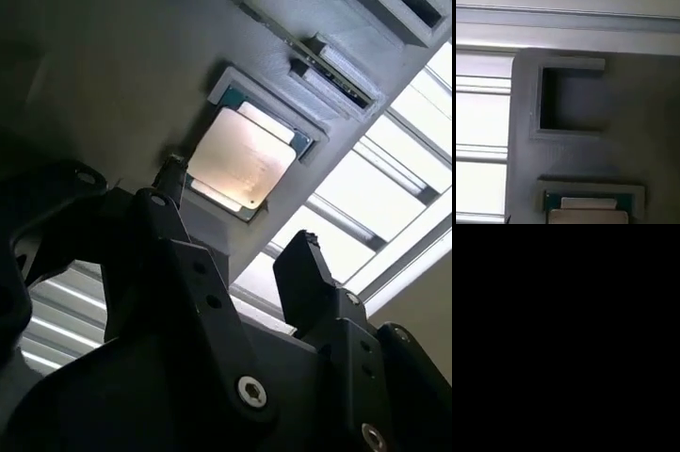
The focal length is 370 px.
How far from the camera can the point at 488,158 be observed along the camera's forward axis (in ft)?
0.696

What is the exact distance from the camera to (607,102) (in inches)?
8.12

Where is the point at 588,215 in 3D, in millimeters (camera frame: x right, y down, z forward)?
(11, 54, 190)

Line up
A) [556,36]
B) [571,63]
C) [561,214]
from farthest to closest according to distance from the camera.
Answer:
[556,36], [561,214], [571,63]

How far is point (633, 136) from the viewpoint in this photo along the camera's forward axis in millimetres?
206

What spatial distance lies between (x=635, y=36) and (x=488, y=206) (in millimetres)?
129

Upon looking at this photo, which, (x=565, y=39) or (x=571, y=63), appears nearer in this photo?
(x=571, y=63)

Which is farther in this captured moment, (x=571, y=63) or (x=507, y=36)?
(x=507, y=36)

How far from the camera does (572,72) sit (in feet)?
0.667

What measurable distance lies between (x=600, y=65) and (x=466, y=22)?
3.53 inches

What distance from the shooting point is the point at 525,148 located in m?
0.204

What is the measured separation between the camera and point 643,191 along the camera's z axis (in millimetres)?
195

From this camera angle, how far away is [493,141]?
211 mm

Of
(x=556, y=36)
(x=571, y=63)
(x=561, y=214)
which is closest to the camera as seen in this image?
(x=571, y=63)

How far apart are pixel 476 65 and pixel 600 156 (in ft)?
0.287

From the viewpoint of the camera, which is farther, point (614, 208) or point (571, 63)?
point (614, 208)

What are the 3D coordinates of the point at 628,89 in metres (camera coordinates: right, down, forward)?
(0.033, -0.012, 0.207)

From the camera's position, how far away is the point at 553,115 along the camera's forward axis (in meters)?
0.205

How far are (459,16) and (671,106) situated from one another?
0.431ft

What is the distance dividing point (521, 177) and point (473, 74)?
0.212 ft

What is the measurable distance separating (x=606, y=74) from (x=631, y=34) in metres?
0.028

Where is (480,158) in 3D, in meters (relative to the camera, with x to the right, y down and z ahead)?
(-0.051, 0.027, 0.212)

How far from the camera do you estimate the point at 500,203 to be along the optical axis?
0.693 ft
